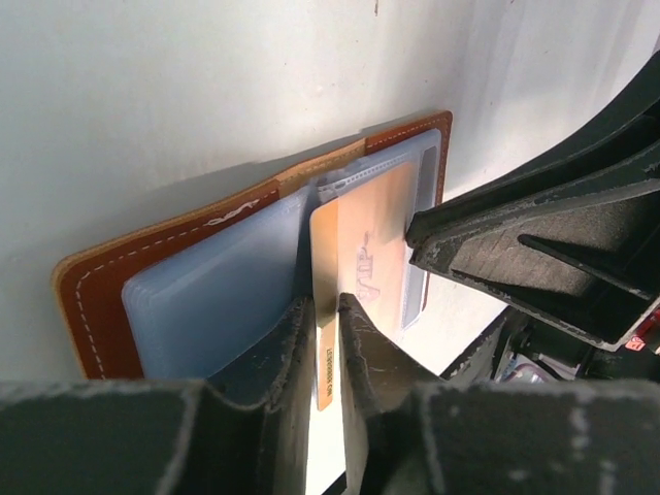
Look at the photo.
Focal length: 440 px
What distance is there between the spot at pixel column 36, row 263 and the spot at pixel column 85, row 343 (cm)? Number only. 1.9
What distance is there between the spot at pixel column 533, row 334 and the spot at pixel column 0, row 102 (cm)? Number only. 53.2
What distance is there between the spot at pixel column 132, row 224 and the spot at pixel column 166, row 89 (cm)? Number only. 3.0
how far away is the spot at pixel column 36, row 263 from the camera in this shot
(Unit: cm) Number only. 8.3
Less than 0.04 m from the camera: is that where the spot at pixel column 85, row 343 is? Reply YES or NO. NO
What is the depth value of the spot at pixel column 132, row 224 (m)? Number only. 0.096
